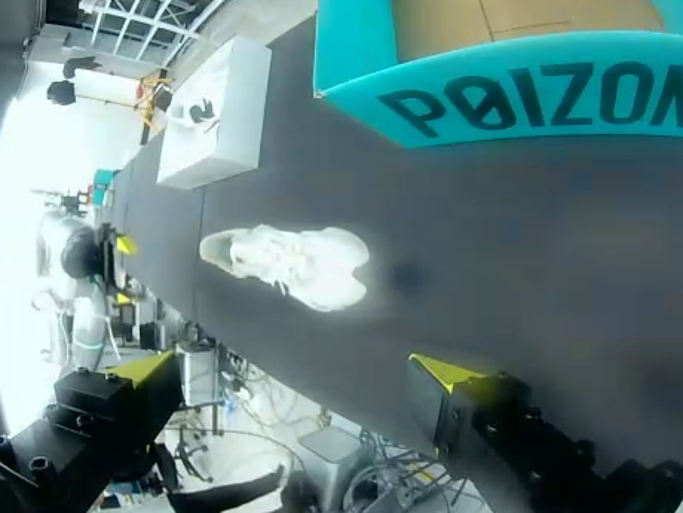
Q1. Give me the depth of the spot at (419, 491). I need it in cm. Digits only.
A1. 88.3

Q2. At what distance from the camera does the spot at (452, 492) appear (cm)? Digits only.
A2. 78.9

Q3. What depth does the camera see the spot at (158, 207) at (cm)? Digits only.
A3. 104.0

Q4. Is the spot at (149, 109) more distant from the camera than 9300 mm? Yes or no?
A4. no

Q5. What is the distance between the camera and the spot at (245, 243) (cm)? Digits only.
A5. 41.7

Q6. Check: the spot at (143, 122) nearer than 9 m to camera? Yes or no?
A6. yes

